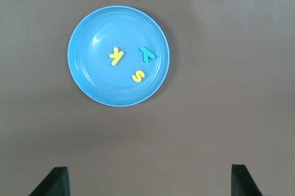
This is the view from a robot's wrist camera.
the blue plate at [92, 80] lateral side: left
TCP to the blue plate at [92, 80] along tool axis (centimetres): 39
